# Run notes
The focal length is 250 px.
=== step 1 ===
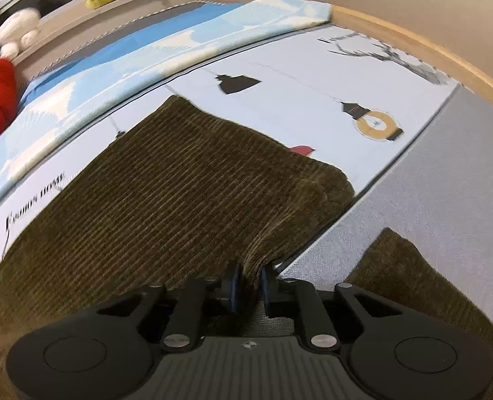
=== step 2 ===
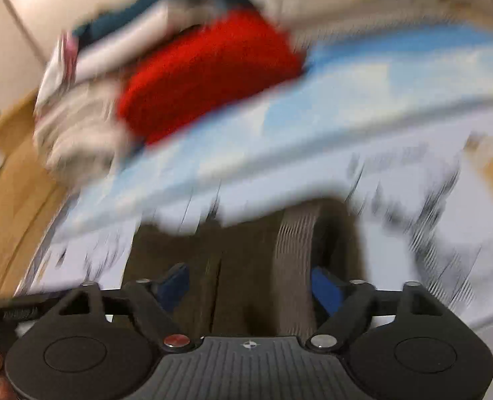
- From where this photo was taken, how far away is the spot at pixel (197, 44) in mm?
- roughly 547mm
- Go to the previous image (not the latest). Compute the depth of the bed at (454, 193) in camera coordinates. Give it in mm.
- roughly 170mm
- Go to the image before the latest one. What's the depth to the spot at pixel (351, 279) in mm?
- roughly 141mm
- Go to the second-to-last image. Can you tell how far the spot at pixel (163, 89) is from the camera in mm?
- roughly 302mm
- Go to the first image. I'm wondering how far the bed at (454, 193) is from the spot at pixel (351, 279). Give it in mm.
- roughly 140mm
